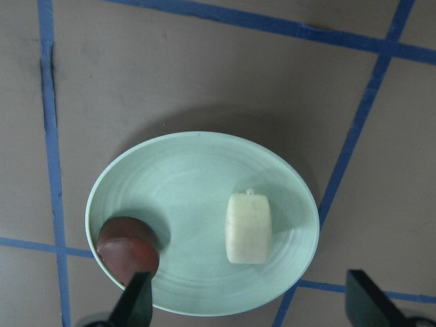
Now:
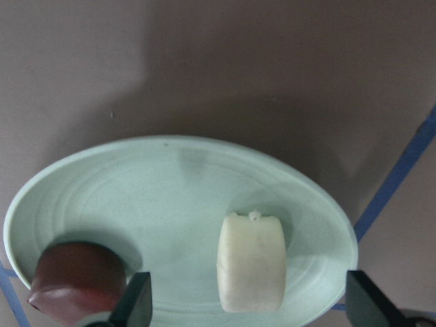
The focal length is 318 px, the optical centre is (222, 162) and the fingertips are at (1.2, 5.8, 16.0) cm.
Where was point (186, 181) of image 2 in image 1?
[206, 169]
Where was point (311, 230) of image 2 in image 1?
[289, 207]
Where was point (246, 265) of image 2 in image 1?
[245, 219]
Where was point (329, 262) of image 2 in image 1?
[302, 231]
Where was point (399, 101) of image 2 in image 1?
[333, 114]
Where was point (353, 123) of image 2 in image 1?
[309, 129]
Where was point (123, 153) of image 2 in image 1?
[169, 147]
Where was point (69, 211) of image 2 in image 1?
[126, 192]
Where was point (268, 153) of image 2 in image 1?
[259, 144]
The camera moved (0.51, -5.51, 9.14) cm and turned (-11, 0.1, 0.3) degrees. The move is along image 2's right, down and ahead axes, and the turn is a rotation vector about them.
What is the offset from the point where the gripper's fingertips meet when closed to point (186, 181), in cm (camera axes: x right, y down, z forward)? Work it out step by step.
Same point in image 1: (206, 169)
Lens distortion: small
With the camera's turn undone = (206, 169) rotated by (11, -0.1, -0.3) degrees = (205, 108)
Shift in y = 108 − 181 = -73 px
Pixels from centre = 108 − 162 = -54 px
Depth = (focal length × move down − pixels from centre × move ahead) / shift = (318 × (-5.51) − (-54) × 9.14) / (-73) = (-1752.18 − (-493.56)) / (-73) = -1258.62 / (-73) = 17.2 cm
Right of the camera = (x − centre x) × depth / focal length = (186 − 222) × 17.2 / 318 = -1.9 cm
Down from the camera = (y − centre y) × depth / focal length = (181 − 162) × 17.2 / 318 = 1.0 cm
Offset = (right, down, depth) − fingertips = (-1.9, 1.0, 17.2) − (1.2, 5.8, 16.0) = (-3.1, -4.8, 1.2) cm
Is that point where the fingertips would close? no
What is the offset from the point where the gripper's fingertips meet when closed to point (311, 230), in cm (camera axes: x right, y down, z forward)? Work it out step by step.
Same point in image 1: (289, 207)
Lens distortion: small
With the camera's turn undone = (289, 207) rotated by (11, -0.1, -0.3) degrees = (288, 145)
Shift in y = 145 − 230 = -85 px
Pixels from centre = 145 − 162 = -17 px
Depth = (focal length × move down − pixels from centre × move ahead) / shift = (318 × (-5.51) − (-17) × 9.14) / (-85) = (-1752.18 − (-155.38)) / (-85) = -1596.8 / (-85) = 18.8 cm
Right of the camera = (x − centre x) × depth / focal length = (311 − 222) × 18.8 / 318 = 5.3 cm
Down from the camera = (y − centre y) × depth / focal length = (230 − 162) × 18.8 / 318 = 4.0 cm
Offset = (right, down, depth) − fingertips = (5.3, 4.0, 18.8) − (1.2, 5.8, 16.0) = (4.1, -1.8, 2.8) cm
Is that point where the fingertips would close? no
